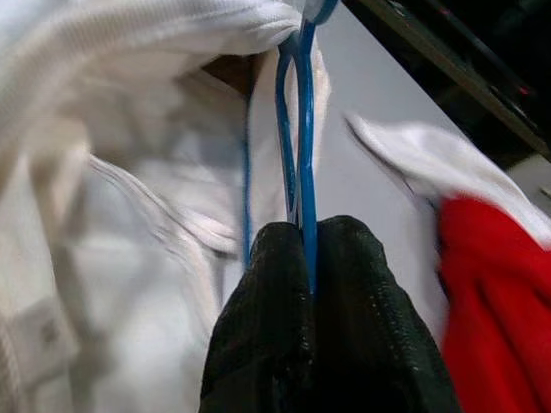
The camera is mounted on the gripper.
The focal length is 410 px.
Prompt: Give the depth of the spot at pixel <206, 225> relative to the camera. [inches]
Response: 7.1 inches.

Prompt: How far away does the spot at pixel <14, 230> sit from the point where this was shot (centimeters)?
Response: 12.8 centimeters.

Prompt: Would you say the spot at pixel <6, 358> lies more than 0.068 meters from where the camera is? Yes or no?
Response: Yes.

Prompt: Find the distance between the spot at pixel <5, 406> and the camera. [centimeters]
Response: 10.5 centimeters.

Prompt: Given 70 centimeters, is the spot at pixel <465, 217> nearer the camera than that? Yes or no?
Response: Yes.

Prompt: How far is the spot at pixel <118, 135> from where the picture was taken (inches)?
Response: 7.1 inches.

